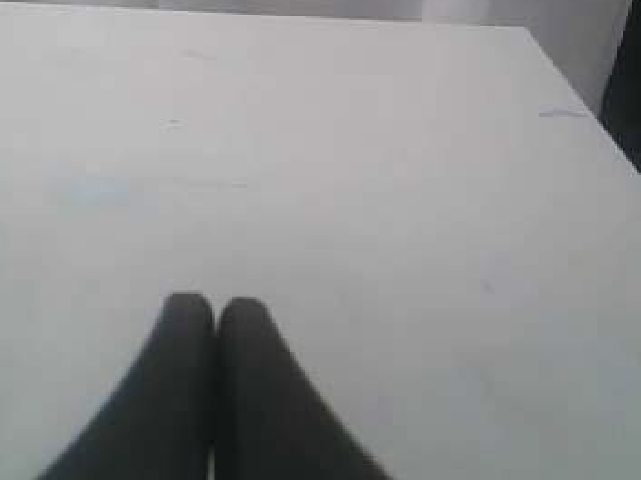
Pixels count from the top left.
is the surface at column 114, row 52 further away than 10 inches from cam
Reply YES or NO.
YES

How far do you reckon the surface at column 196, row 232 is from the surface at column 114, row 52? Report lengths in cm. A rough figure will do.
23 centimetres

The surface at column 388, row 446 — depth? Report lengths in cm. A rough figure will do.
35 centimetres

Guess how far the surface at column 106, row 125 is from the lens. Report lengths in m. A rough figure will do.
0.54 metres

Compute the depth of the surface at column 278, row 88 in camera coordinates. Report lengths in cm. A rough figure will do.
59 centimetres

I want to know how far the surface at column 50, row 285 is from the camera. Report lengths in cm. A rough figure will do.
41 centimetres

